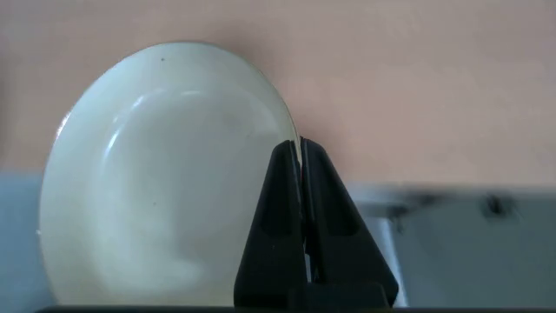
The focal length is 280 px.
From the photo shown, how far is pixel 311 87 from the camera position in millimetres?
236

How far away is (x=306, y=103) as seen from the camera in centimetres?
23.4

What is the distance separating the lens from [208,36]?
0.854 ft

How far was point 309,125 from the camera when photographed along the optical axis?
0.759 ft
